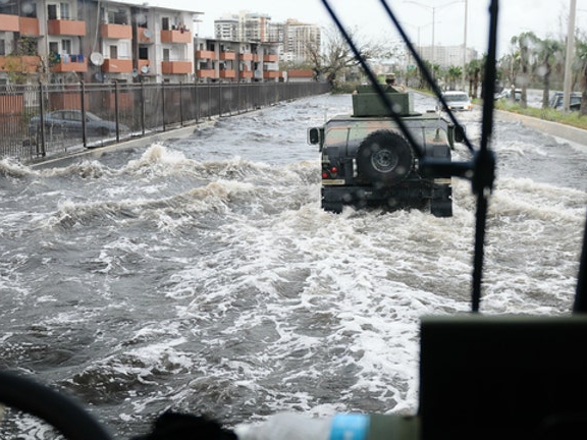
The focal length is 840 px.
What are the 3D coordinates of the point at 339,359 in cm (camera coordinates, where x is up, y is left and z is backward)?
(-118, -40, -719)

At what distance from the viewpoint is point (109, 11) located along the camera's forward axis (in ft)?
225

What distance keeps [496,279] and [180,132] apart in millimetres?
24789

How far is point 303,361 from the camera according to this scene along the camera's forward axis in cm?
714

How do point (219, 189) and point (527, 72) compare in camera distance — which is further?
point (527, 72)

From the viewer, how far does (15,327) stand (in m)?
8.12

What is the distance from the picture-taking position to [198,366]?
7020mm

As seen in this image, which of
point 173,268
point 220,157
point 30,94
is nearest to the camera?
point 173,268

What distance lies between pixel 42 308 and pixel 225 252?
3662mm

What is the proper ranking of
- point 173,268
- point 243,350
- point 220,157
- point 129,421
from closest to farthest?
point 129,421 → point 243,350 → point 173,268 → point 220,157

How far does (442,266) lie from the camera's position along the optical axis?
11.0 metres

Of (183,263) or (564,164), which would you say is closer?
(183,263)

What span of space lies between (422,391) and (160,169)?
67.8 feet

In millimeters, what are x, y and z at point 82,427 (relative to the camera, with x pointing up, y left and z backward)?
(-398, 405, -1623)

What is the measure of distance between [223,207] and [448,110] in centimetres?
1414

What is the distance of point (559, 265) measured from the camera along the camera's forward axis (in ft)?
36.3

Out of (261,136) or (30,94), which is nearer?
(30,94)

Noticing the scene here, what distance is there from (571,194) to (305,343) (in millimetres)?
11756

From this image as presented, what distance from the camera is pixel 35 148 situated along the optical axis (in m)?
21.9

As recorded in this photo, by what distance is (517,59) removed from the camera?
66520 mm

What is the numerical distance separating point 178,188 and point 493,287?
10.3m

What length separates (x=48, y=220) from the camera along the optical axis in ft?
46.6

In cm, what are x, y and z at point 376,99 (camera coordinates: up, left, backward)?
(219, -150, -1528)
